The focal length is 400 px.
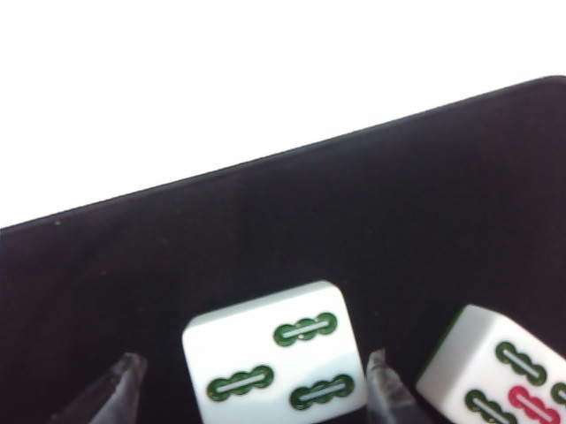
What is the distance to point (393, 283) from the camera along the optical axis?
13.1cm

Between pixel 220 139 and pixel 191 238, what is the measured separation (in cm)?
3.3

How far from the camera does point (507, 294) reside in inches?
5.29

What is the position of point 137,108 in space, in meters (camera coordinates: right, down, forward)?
(-0.048, -0.033, 0.128)

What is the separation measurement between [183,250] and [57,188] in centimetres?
4.3

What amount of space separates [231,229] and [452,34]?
102 millimetres

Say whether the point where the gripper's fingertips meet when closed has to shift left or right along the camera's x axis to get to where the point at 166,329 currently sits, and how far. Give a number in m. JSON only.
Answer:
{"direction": "left", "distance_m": 0.028}

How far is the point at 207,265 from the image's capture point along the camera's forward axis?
0.125m

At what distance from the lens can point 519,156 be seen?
0.453ft

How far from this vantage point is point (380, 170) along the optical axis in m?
0.133

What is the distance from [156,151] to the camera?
12.7 centimetres

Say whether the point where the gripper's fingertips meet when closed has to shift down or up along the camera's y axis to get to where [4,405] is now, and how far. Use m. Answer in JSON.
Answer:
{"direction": "down", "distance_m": 0.019}

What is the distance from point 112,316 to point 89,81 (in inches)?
2.88

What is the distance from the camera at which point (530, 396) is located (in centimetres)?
11.0

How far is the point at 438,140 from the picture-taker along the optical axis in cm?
13.5

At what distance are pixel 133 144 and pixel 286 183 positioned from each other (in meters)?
0.050

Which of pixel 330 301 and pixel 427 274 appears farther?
pixel 427 274

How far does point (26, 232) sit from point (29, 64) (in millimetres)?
53

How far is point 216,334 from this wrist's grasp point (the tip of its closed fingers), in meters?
0.015

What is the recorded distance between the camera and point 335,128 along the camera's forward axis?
0.134m

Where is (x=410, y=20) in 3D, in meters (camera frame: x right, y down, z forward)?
(0.041, -0.066, 0.139)

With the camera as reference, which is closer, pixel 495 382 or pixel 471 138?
pixel 495 382

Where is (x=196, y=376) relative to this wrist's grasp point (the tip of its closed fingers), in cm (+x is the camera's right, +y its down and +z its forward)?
(-1.5, 0.4, 0.7)

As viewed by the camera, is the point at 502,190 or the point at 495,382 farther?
the point at 502,190

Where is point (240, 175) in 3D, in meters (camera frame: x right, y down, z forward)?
(-0.016, -0.012, 0.128)
